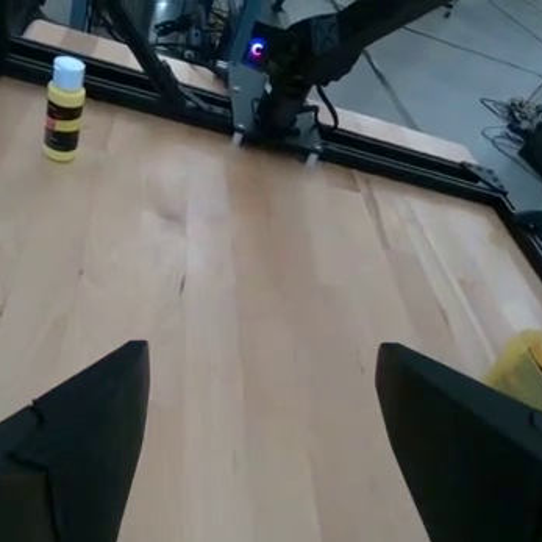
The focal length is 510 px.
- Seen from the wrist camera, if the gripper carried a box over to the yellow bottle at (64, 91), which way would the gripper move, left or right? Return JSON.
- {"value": "left"}
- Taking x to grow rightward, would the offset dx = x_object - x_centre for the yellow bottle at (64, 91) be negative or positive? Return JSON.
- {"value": "negative"}
